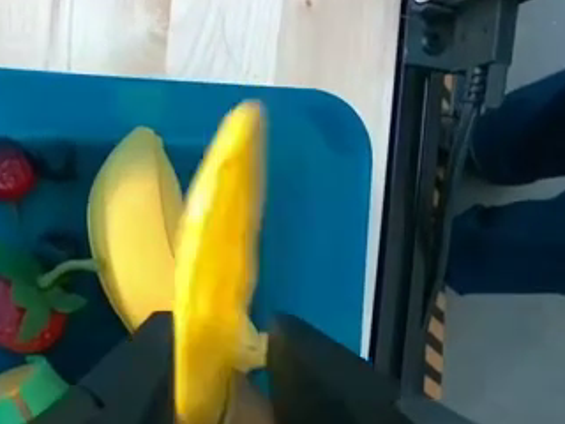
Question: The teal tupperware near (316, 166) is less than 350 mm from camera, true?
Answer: yes

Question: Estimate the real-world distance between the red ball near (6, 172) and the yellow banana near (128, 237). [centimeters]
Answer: 4.7 cm

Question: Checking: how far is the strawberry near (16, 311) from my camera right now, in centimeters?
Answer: 16.9 cm

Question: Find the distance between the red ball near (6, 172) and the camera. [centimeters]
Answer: 18.0 cm

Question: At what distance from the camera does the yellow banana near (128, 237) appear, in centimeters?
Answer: 18.0 cm

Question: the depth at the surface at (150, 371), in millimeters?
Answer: 75 mm

